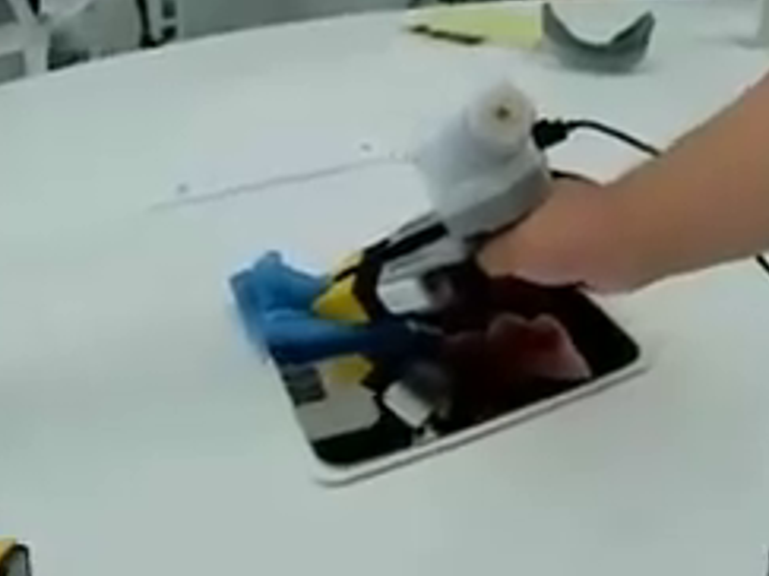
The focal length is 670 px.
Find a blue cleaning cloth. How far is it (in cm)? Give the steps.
Pixel: (276, 292)
Edge pixels: (233, 281), (374, 360)
Apparent size = √((374 − 233)² + (360 − 281)²) = 162 px
Physical size ≈ 11.7 cm
Depth = focal length × physical size / apparent size = 670 × 11.7 / 162 = 48.4 cm
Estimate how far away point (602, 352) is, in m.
0.44
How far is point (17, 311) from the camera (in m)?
0.50
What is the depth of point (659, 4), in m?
1.32
